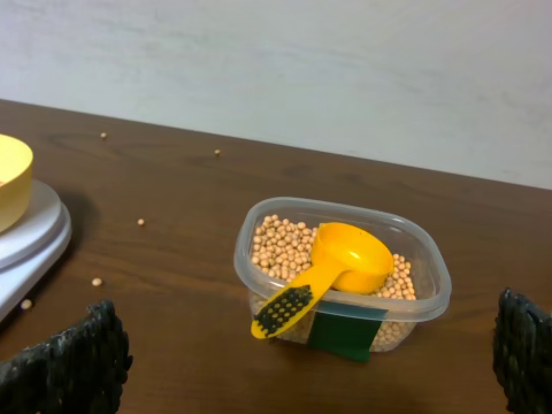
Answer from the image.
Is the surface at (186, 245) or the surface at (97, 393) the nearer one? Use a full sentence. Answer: Looking at the surface at (186, 245) and the surface at (97, 393), what sits nearer the lens is the surface at (97, 393).
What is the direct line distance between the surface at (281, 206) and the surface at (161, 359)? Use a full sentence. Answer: The estimated distance from the surface at (161, 359) to the surface at (281, 206) is 15 centimetres.
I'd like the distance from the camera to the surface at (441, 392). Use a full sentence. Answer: The image puts the surface at (441, 392) at a depth of 27 centimetres.
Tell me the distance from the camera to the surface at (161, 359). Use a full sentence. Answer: The surface at (161, 359) lies at roughly 26 centimetres from the camera.
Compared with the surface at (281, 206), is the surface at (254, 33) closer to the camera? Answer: Nope.
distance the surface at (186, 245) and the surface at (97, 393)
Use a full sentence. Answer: The Euclidean distance from the surface at (186, 245) to the surface at (97, 393) measures 29 centimetres.
